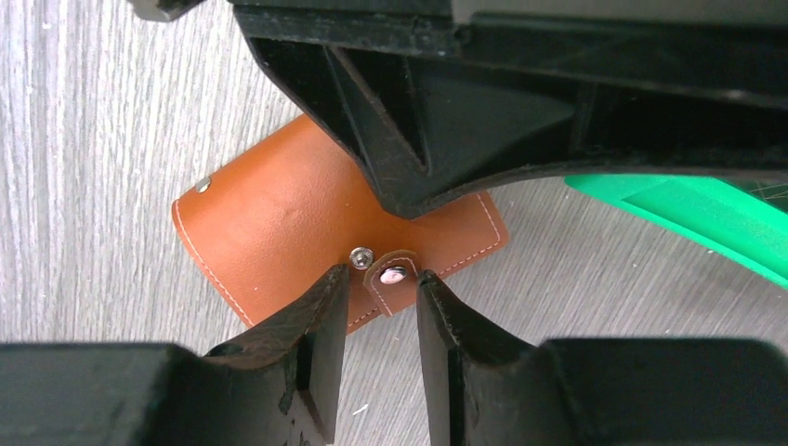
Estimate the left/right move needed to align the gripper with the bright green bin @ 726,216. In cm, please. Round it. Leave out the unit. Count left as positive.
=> -11
